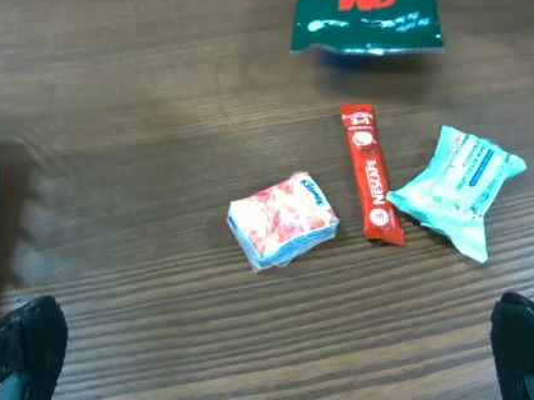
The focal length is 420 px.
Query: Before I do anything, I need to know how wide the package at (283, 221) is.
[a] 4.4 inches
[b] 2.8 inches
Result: b
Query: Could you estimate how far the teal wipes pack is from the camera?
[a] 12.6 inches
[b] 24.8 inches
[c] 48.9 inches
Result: a
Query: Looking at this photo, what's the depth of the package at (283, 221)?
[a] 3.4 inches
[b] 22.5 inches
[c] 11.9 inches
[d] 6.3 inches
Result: c
